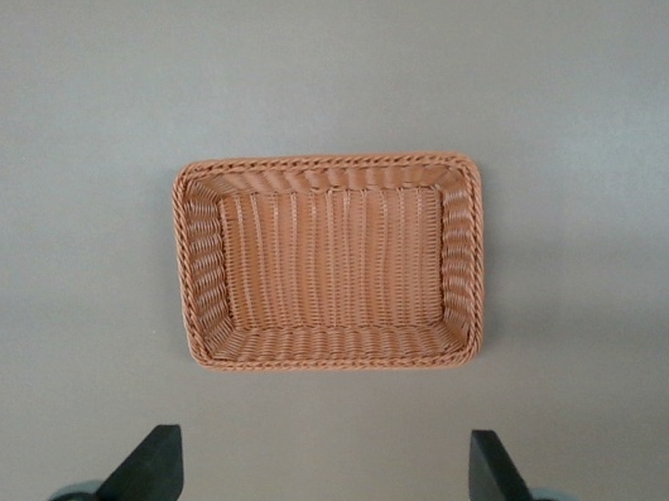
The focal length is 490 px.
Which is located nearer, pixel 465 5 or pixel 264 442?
pixel 465 5

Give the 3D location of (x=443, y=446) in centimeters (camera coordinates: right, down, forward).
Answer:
(14.6, 26.1, 63.4)

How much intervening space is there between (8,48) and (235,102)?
0.927 ft

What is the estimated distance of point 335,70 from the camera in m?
0.591

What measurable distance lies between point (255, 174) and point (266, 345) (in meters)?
0.207

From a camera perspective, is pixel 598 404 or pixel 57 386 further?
pixel 57 386

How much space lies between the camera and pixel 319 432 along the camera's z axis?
64.5 centimetres

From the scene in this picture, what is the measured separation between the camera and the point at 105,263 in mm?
640

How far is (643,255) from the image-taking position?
23.12 inches

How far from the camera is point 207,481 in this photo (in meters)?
0.665

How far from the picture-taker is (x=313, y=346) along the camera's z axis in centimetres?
59.9

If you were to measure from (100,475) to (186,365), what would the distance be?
0.680ft

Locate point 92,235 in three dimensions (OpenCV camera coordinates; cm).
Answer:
(-30.7, -1.9, 63.7)

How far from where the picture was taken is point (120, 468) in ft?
0.404

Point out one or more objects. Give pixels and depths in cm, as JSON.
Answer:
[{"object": "brown basket", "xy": [460, 266], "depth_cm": 56.9}]

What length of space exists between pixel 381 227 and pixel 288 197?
12.0cm

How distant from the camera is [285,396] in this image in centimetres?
64.3

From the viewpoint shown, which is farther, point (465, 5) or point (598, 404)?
point (598, 404)
